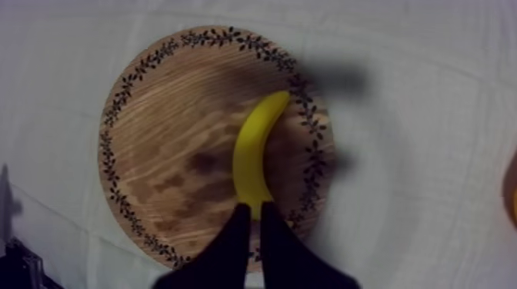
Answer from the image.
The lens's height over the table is 33.3 centimetres.
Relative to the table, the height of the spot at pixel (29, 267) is 1.8 centimetres.
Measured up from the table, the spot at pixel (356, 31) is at 0.0 centimetres.
